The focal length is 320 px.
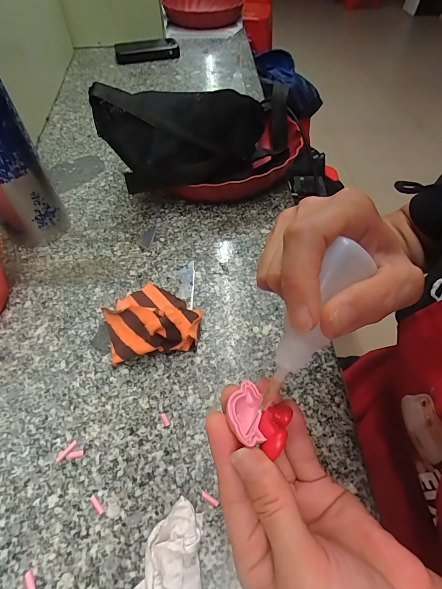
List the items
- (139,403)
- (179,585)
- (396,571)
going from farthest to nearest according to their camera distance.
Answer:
1. (139,403)
2. (179,585)
3. (396,571)

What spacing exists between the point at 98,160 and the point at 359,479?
565mm

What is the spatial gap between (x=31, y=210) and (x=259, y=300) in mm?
290

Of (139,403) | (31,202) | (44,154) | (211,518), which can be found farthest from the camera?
(44,154)

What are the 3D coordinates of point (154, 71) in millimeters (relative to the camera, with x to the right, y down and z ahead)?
(-160, -539, 776)

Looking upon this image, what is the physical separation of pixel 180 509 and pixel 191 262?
10.13 inches

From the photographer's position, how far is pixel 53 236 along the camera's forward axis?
430 mm

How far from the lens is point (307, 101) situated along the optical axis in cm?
109.3

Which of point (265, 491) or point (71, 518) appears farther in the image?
point (71, 518)

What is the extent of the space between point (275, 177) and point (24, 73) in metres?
0.85

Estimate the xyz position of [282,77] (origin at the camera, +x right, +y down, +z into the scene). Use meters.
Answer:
(0.210, -0.744, 1.102)

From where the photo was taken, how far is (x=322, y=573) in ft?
0.43

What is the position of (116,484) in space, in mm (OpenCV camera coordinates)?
(-84, 153, 259)

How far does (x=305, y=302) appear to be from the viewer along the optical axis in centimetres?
13.4

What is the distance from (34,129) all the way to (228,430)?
4.450ft

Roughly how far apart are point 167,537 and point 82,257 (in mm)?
315

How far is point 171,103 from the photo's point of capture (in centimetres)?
40.9

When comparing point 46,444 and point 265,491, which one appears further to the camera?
point 46,444

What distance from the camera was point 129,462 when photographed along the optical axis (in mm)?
269

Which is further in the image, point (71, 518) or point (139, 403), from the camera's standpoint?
point (139, 403)

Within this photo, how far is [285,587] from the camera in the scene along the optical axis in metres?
0.13

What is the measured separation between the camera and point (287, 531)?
0.14 meters

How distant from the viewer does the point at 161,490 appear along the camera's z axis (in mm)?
256
